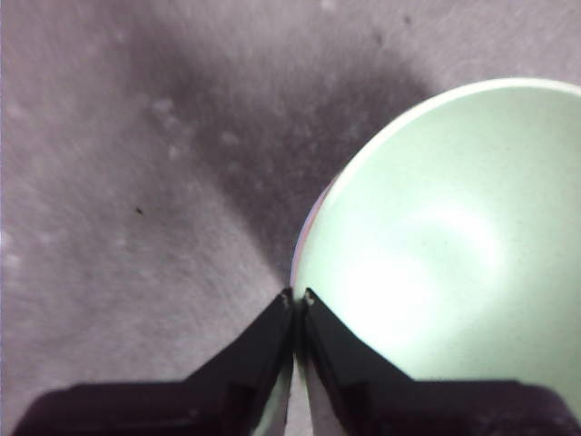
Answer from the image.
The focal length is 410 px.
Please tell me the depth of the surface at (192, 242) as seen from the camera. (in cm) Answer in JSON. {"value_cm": 26.0}
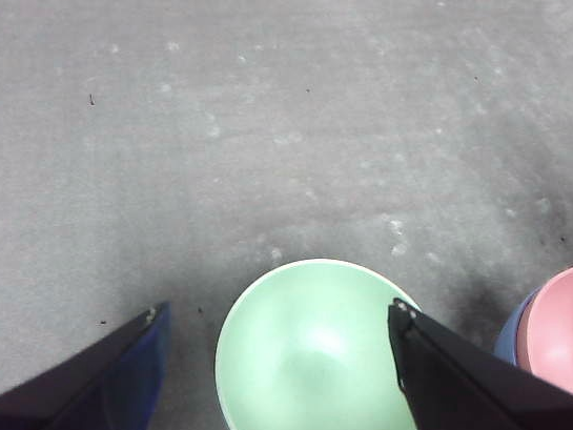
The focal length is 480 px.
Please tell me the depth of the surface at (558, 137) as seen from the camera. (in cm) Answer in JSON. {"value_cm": 57.7}
